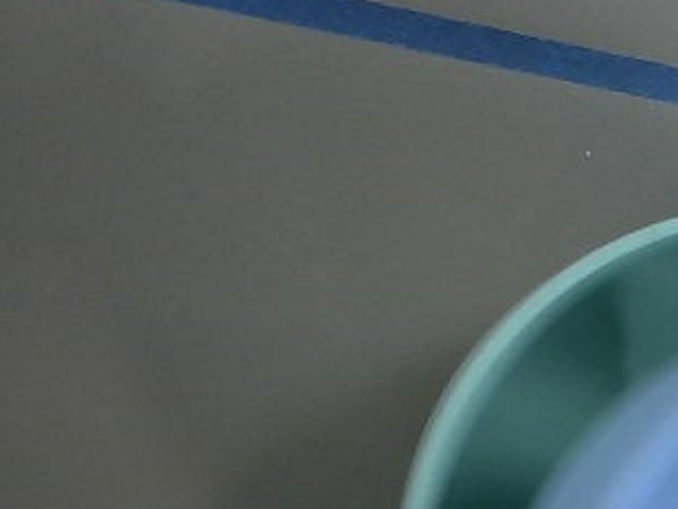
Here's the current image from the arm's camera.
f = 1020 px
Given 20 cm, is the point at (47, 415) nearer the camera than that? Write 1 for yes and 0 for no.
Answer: 0
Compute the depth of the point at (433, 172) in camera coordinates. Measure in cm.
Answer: 25.5 cm
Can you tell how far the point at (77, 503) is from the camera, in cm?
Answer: 24.9 cm
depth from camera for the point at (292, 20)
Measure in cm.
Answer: 25.2 cm
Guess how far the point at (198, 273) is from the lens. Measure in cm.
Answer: 25.0 cm
